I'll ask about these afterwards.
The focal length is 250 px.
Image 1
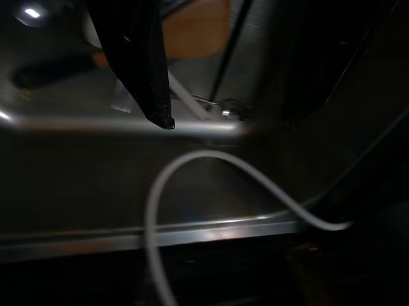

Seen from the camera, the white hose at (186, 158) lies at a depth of 40 centimeters.
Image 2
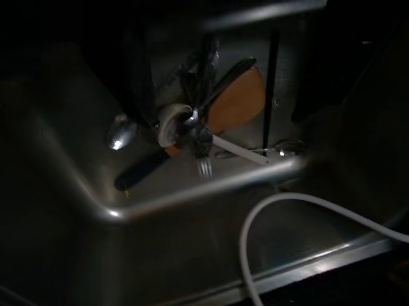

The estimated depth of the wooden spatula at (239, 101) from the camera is 40 centimeters.
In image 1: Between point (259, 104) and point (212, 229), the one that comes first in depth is point (212, 229).
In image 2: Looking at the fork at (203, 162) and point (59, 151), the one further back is the fork at (203, 162).
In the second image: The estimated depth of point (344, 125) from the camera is 44 centimeters.
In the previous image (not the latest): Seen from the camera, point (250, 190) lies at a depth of 42 centimeters.
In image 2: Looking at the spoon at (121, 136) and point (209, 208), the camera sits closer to the spoon at (121, 136).
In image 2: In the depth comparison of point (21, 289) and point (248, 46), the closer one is point (21, 289).
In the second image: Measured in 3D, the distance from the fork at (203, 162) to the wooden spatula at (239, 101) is 13 centimeters.
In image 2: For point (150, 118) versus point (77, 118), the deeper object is point (77, 118).
